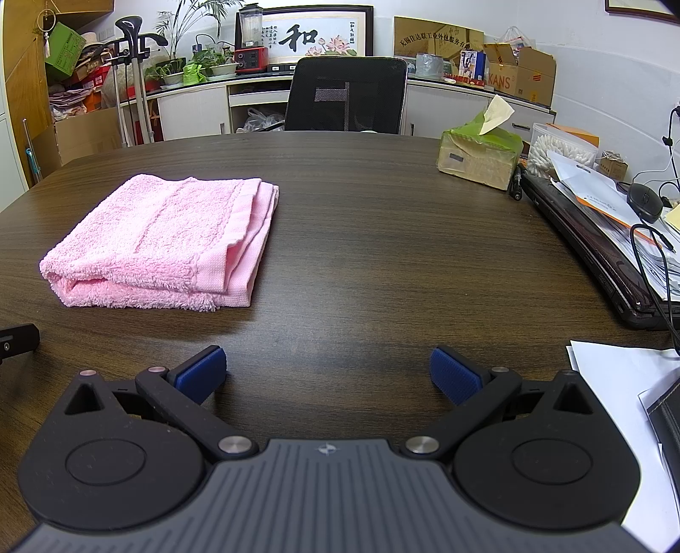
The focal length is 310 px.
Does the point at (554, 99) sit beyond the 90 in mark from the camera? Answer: no
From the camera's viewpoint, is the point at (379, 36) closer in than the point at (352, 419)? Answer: no
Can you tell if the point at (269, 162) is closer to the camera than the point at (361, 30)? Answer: yes
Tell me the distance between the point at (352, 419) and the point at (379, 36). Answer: 78.7 in
